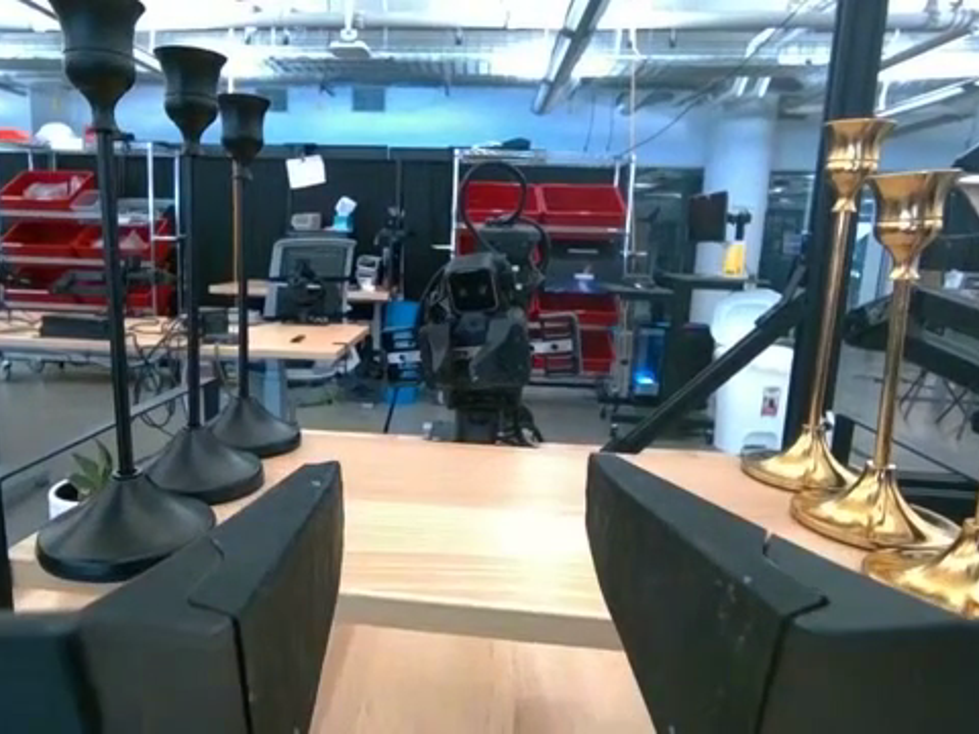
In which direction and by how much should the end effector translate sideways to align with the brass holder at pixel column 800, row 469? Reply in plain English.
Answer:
About 19.9cm right, I think.
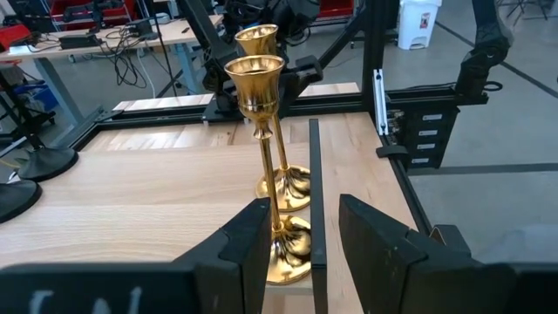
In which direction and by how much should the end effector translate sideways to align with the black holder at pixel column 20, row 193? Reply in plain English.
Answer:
About 31.0cm left, I think.
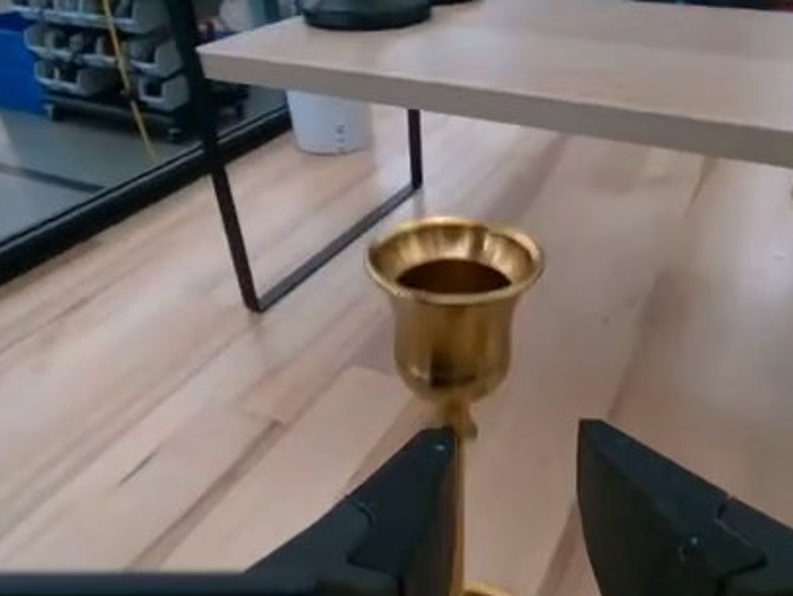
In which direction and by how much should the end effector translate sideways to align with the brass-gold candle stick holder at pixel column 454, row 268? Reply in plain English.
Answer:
About 1.2cm left, I think.
